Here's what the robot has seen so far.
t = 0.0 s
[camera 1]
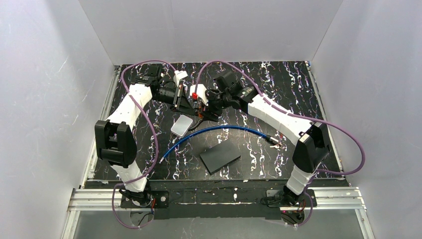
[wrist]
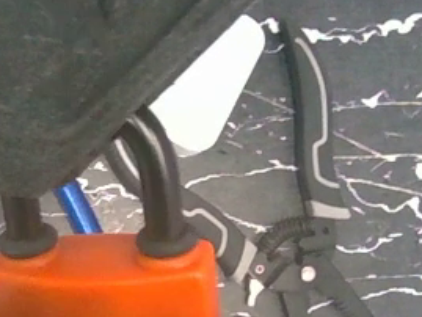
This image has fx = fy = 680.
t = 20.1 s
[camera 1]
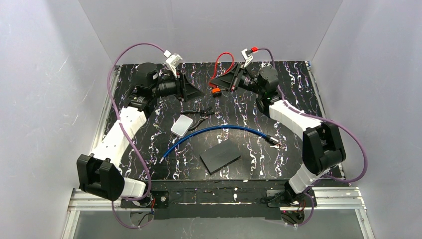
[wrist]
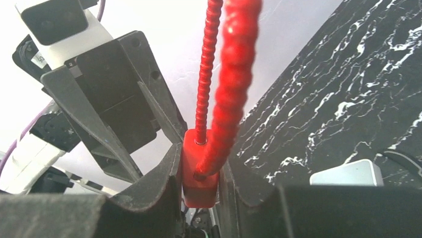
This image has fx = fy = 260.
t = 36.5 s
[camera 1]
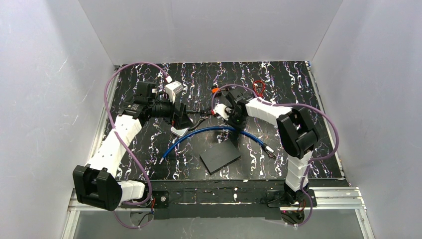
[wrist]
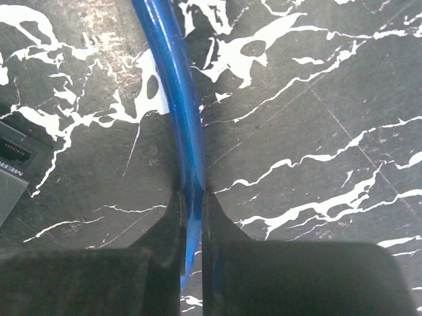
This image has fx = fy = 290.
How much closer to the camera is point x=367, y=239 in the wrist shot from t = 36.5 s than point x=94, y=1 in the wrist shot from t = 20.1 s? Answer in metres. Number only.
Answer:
0.029
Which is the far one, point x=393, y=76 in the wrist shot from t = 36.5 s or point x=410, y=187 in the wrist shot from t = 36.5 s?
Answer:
point x=410, y=187 in the wrist shot from t = 36.5 s
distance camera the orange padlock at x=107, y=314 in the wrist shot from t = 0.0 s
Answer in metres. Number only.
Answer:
0.112
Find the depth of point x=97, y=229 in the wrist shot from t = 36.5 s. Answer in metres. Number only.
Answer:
0.162
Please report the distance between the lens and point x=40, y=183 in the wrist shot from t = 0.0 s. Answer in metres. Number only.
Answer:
0.107
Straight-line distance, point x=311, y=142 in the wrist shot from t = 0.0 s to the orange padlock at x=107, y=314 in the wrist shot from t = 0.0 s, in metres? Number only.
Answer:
0.248
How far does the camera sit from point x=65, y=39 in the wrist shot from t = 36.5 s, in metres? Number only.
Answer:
0.103
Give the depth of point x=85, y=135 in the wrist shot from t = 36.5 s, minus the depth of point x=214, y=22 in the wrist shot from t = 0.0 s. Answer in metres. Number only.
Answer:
0.032
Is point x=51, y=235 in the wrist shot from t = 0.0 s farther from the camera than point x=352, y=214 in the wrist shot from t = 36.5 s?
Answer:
No
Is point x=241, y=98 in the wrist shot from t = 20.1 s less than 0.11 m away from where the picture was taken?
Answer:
Yes
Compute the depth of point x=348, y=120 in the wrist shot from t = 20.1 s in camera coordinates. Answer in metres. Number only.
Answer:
0.469
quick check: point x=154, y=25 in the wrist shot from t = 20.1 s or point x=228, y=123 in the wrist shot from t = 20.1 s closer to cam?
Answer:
point x=228, y=123 in the wrist shot from t = 20.1 s
